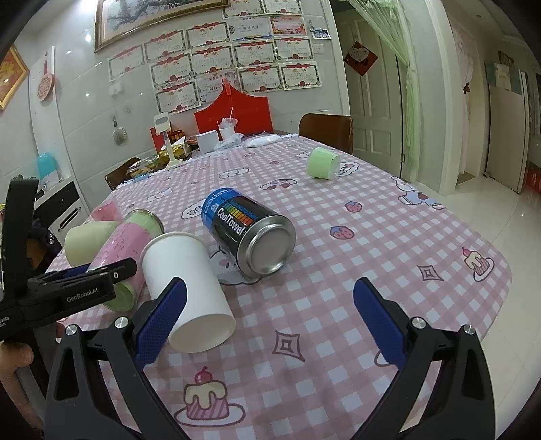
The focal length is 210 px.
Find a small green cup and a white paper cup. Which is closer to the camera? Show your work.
Small green cup: pixel (324, 164), depth ≈ 35.7 cm
White paper cup: pixel (205, 323), depth ≈ 12.3 cm
Depths: 12.3 < 35.7
Closer: white paper cup
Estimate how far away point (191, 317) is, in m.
0.115
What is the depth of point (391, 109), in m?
1.644
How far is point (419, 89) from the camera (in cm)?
130.5
